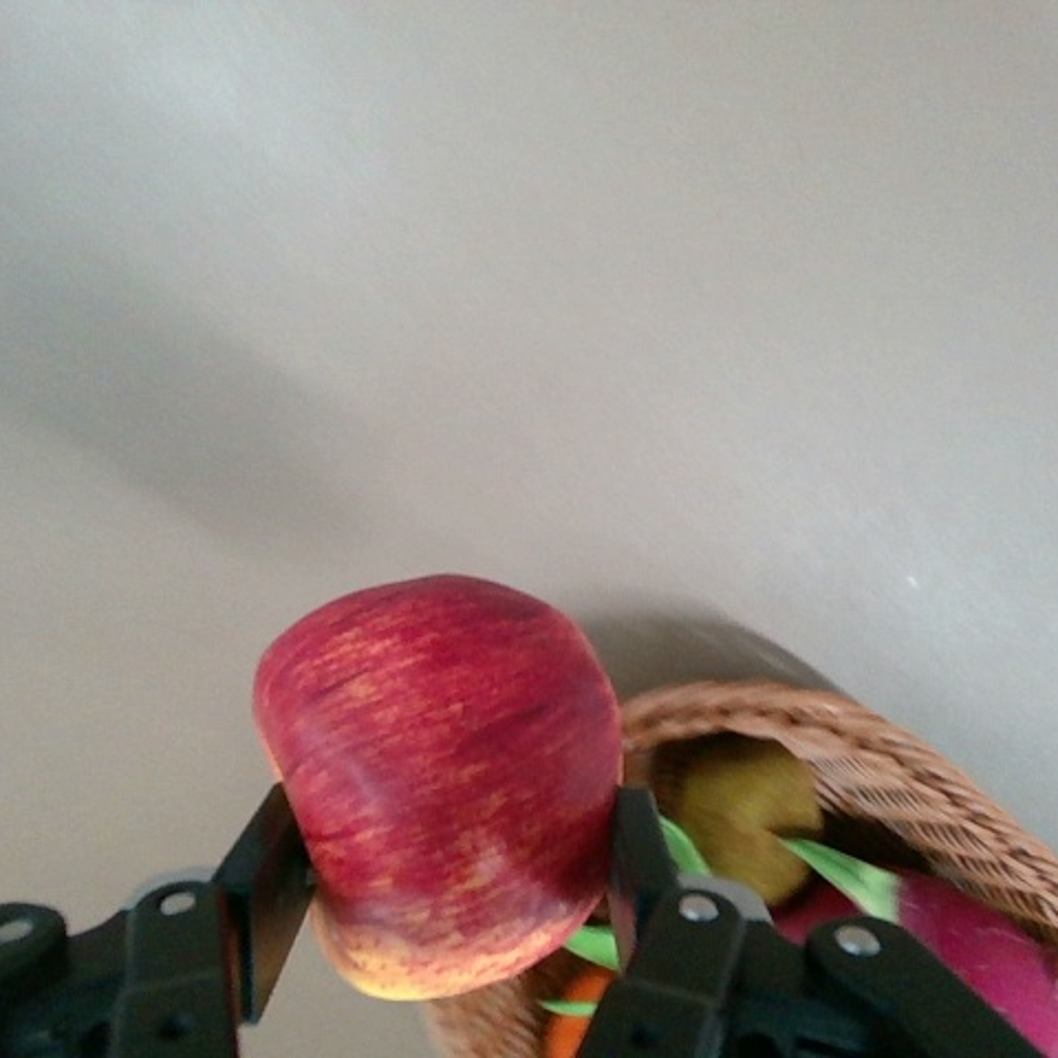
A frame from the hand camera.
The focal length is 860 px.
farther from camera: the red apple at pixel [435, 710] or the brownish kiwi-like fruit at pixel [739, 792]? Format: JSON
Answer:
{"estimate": "brownish kiwi-like fruit"}
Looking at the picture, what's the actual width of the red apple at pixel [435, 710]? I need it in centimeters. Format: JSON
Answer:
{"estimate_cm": 5.4}
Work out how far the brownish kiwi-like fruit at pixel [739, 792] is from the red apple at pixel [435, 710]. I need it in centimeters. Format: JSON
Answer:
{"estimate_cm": 24.2}
